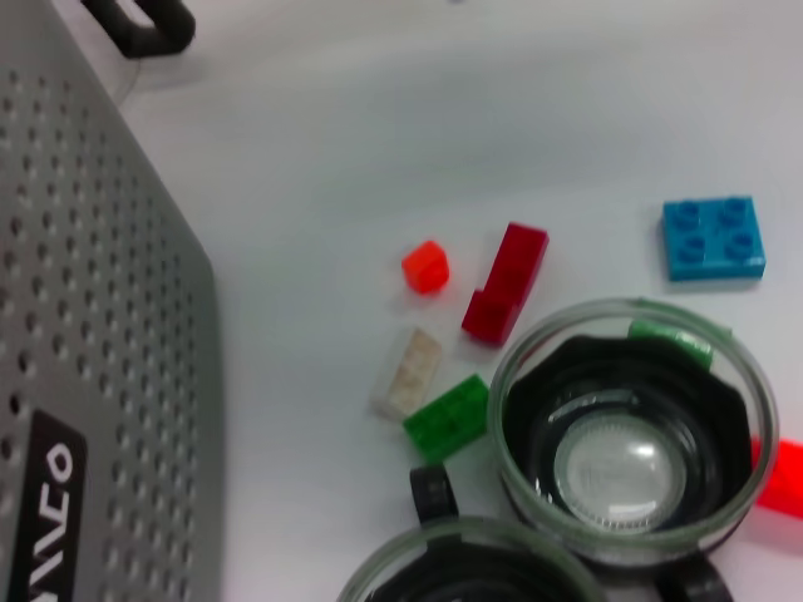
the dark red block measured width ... 0.017 metres.
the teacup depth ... 0.254 metres.
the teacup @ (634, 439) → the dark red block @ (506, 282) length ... 0.073 metres.
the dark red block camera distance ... 0.288 metres.
